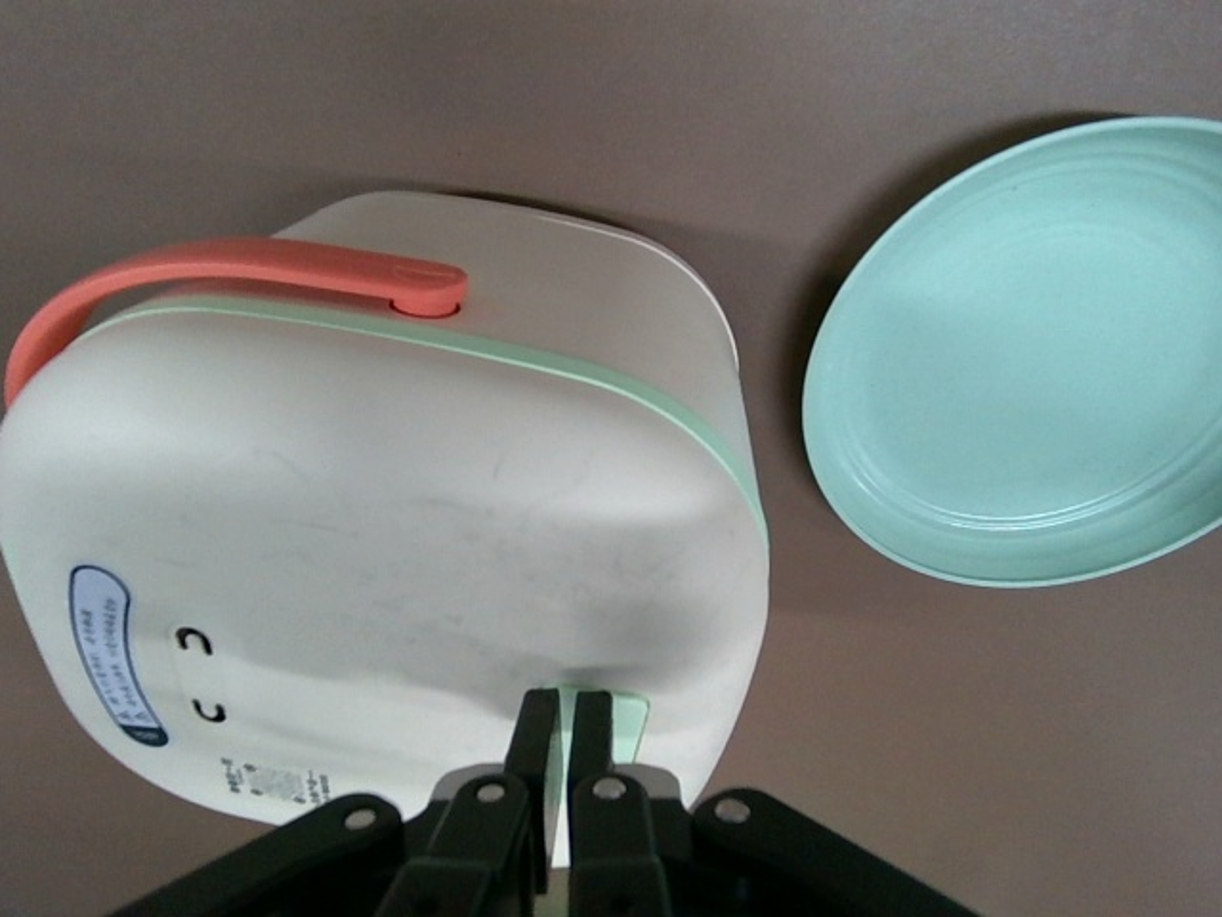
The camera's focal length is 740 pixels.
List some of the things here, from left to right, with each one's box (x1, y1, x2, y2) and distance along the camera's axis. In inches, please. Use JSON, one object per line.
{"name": "white plastic container", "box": [0, 193, 768, 821], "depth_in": 6.0}
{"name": "mint green plate", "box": [804, 118, 1222, 586], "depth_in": 12.0}

